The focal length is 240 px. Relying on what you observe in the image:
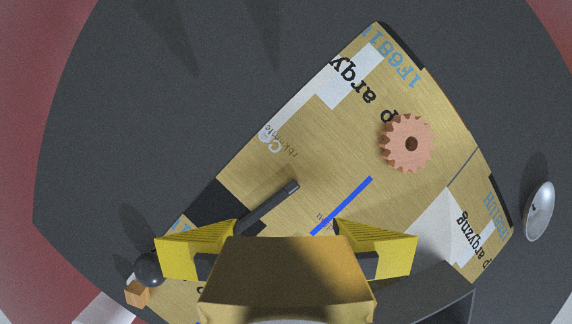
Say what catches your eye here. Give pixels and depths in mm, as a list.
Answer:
- bin (427, 298): 201 mm
- gear (398, 143): 207 mm
- ball (148, 270): 204 mm
- block (137, 294): 223 mm
- pencil (268, 204): 220 mm
- bowl (540, 211): 235 mm

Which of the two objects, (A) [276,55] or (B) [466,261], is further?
(B) [466,261]

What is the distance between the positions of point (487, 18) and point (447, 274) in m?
0.328

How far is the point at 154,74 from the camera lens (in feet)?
0.691

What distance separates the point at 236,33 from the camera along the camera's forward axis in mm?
206

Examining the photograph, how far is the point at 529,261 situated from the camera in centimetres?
25.8

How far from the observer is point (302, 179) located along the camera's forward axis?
0.745 feet

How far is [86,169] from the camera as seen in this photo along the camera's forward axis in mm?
224

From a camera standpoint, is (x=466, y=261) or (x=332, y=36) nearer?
(x=332, y=36)

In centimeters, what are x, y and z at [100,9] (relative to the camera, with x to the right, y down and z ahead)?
(-22.9, -18.8, 19.4)

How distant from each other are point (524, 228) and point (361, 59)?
1.110 ft

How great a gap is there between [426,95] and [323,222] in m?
0.169

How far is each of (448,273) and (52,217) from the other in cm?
54.0

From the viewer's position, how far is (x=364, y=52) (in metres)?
0.209

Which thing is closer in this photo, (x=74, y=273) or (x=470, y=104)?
(x=470, y=104)

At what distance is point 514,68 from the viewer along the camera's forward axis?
0.687ft

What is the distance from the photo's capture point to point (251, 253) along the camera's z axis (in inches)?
3.33

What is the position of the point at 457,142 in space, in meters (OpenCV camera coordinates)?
(0.191, -0.022, 0.223)
